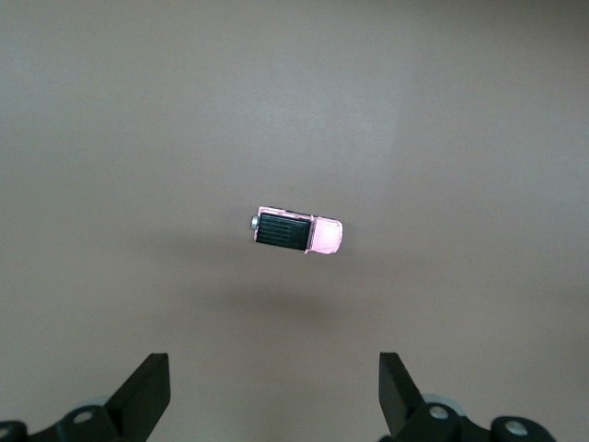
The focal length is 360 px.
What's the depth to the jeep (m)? 0.495 meters
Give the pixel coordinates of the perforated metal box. Not found
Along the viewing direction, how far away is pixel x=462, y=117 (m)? 0.516 meters
